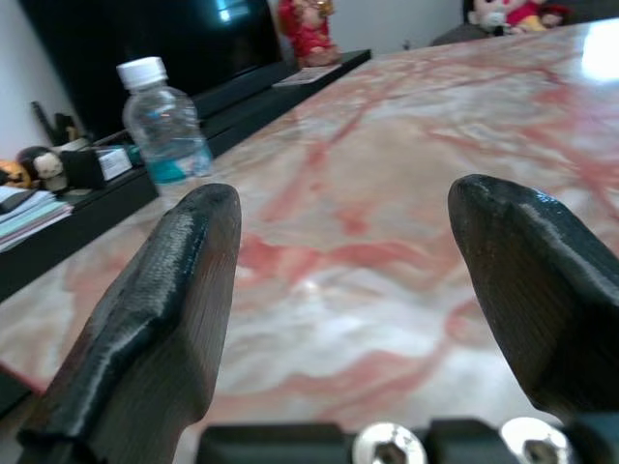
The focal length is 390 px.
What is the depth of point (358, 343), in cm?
19.3
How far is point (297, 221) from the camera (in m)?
0.308
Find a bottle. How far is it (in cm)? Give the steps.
Location: (160, 116)
Opposite edges: (134, 140), (195, 109)
Size in pixels = √((195 − 134)² + (140 − 109)²) = 68 px
Real size ≈ 5.5 cm
Distance from the camera = focal length × real size ÷ size in pixels = 390 × 5.5 ÷ 68 = 31.5 cm
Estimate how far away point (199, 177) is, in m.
0.324
